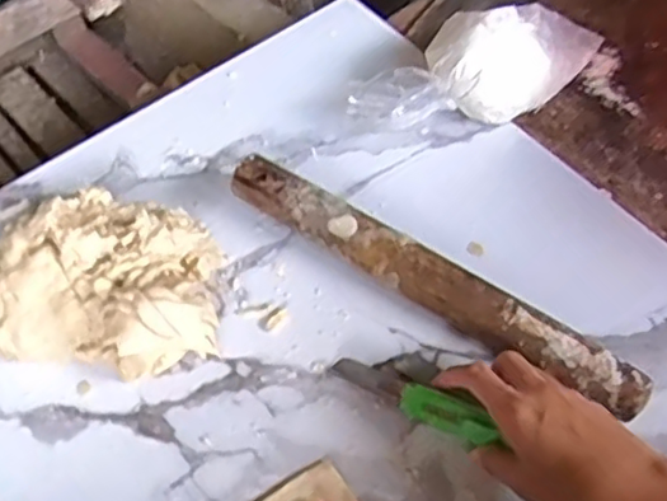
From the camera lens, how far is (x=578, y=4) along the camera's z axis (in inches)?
27.20

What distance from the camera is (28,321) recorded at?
1.656ft

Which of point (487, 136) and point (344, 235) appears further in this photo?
point (487, 136)

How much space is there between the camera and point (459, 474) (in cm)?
46.3

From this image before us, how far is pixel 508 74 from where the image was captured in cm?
57.4

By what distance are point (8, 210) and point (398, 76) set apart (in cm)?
31.0

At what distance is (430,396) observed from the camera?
472 millimetres

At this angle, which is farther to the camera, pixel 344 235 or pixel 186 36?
pixel 186 36

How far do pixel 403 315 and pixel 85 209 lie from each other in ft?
0.76

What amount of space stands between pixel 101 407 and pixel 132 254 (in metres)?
0.10

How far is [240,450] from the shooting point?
48.4 cm

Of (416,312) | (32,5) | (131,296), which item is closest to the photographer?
(131,296)

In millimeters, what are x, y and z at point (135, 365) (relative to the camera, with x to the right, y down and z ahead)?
(-124, 72, 490)

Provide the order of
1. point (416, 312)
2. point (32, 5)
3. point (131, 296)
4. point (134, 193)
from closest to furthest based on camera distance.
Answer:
point (131, 296)
point (416, 312)
point (134, 193)
point (32, 5)

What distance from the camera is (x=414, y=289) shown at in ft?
1.68

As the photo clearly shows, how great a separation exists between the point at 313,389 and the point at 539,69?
11.57 inches

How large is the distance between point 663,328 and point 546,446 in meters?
0.16

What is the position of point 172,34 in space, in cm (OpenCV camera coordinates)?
(-24.3, -32.5, 118.4)

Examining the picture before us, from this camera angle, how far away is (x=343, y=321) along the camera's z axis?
0.53m

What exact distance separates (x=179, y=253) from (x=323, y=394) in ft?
0.44

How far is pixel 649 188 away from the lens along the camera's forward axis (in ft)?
1.91

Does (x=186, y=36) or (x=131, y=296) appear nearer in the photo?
(x=131, y=296)

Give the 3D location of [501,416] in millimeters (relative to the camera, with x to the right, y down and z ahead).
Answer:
(90, 89, 419)
